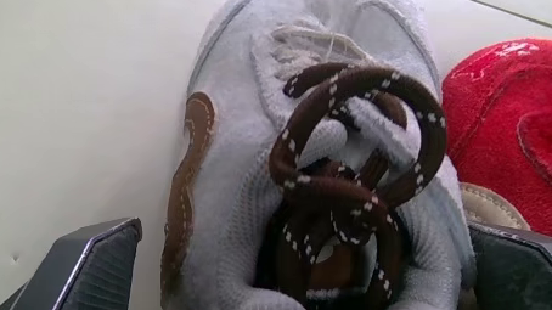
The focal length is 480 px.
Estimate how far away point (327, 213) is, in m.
0.08
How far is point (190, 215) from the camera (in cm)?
8.5
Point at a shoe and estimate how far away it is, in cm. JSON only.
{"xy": [316, 261], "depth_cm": 8.0}
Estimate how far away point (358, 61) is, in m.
0.10
